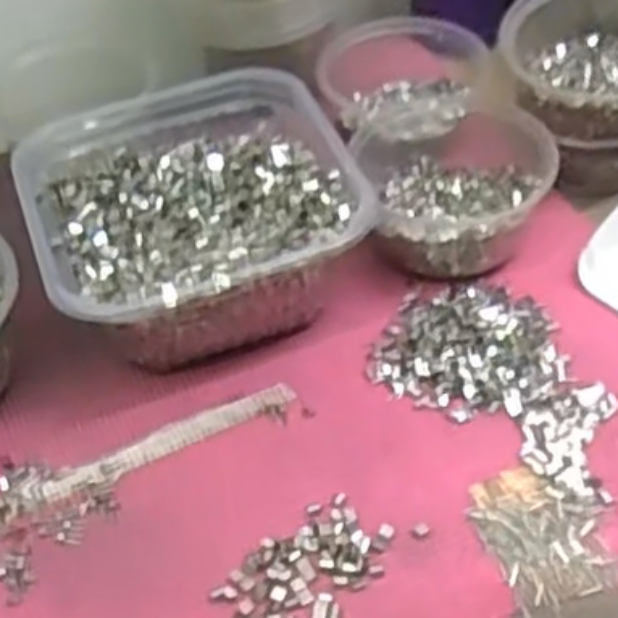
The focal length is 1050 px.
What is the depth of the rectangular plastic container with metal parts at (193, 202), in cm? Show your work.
Opposite edges: (42, 287), (370, 183)
True span ≈ 19.6 cm
Span in the image = √((370 - 42)² + (287 - 183)²) = 344 px
Depth = focal length × true span / span in the image = 1050 × 19.6 / 344 = 59.8 cm
